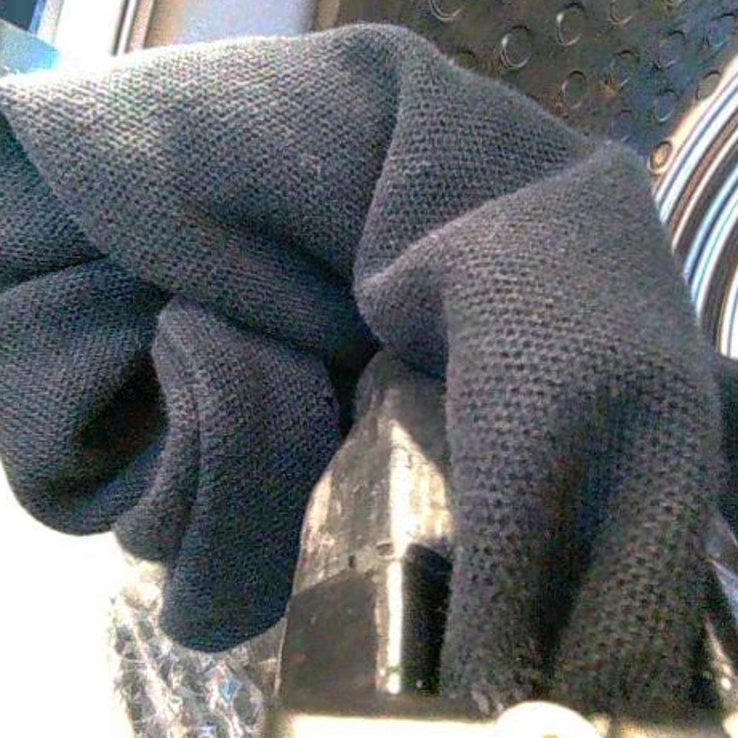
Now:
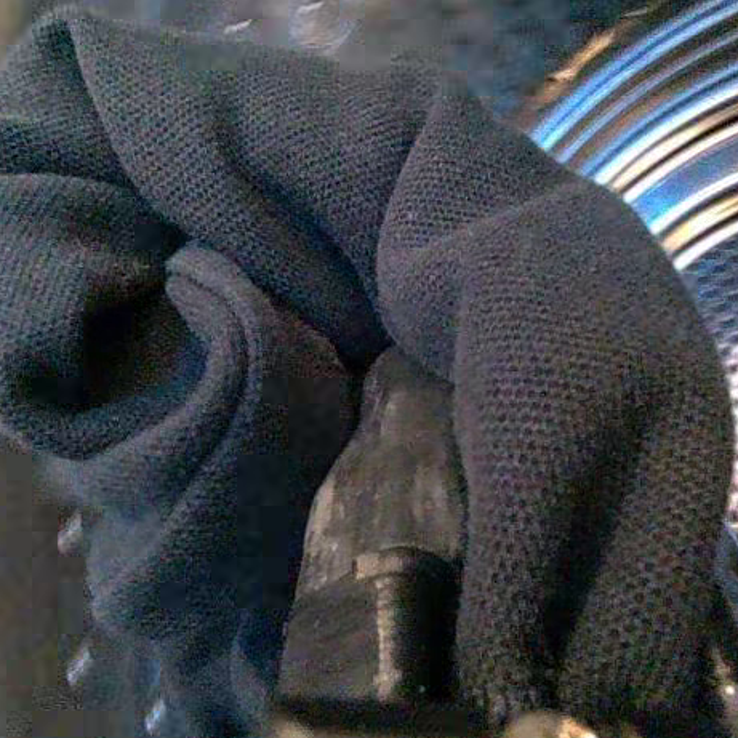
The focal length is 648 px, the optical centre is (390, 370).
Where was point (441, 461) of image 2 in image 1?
moved
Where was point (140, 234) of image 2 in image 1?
moved
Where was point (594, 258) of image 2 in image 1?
moved
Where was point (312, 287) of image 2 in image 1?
moved
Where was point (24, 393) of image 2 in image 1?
on the gripper
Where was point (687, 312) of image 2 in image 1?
on the gripper
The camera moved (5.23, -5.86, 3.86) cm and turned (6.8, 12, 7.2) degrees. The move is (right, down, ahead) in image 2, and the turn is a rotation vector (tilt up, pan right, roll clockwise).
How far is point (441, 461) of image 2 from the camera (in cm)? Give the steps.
Match in image 1: it moved, so can't triangulate
Depth ≈ 5.9 cm
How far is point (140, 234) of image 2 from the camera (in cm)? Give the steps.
Match in image 1: it moved, so can't triangulate
Depth ≈ 7.7 cm
